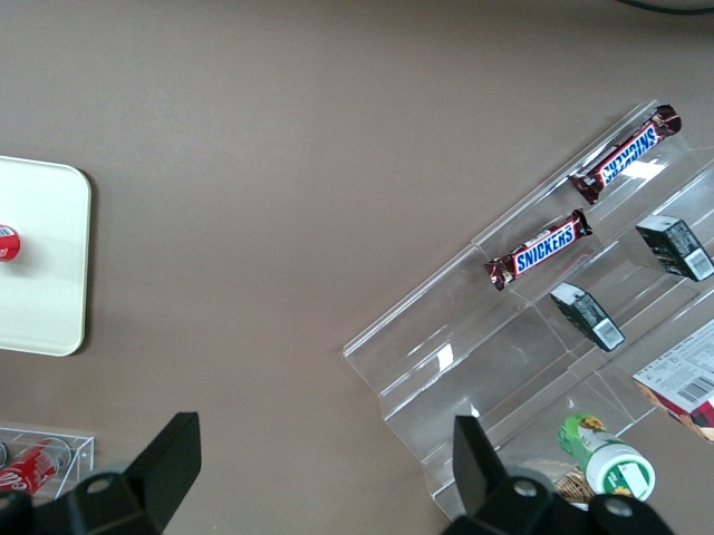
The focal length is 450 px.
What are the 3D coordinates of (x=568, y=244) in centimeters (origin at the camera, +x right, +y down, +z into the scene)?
(25.3, -2.4, 54.9)

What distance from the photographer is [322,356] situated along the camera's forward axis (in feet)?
1.983

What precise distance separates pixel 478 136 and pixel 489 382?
331mm

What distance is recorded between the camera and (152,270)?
0.590m

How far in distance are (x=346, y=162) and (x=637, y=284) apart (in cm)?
41.3

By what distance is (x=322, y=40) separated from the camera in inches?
21.56

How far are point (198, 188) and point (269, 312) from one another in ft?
0.613

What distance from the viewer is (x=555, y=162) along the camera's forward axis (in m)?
0.570

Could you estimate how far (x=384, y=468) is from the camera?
628 millimetres

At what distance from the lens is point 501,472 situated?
4.16 inches

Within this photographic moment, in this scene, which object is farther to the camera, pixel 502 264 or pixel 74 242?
pixel 74 242

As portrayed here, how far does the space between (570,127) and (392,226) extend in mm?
258

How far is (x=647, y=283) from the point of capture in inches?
22.91

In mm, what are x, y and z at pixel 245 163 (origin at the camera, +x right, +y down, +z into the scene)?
(-152, -130, 570)

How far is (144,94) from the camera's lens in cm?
56.0

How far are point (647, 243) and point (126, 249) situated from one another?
63.9 cm

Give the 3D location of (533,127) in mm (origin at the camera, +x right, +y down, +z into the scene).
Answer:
(216, -174, 564)

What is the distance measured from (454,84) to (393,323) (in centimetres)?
31.7

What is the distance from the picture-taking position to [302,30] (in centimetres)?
54.6

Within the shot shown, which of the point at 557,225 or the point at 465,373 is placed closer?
the point at 557,225
